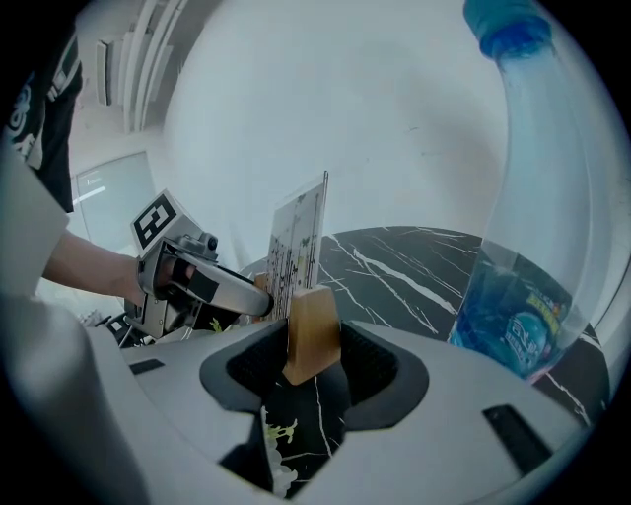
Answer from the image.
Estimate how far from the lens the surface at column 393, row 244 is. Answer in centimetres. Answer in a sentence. The surface at column 393, row 244 has a depth from the camera of 35.0 cm.
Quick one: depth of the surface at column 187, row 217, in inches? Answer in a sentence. In this image, the depth of the surface at column 187, row 217 is roughly 5.1 in.
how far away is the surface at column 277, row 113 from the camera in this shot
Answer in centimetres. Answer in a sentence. The surface at column 277, row 113 appears at a camera distance of 47.1 cm.
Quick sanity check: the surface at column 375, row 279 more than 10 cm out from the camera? Yes.
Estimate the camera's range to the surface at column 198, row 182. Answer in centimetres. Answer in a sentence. The surface at column 198, row 182 is at a depth of 107.7 cm.
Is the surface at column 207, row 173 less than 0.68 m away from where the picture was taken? No.
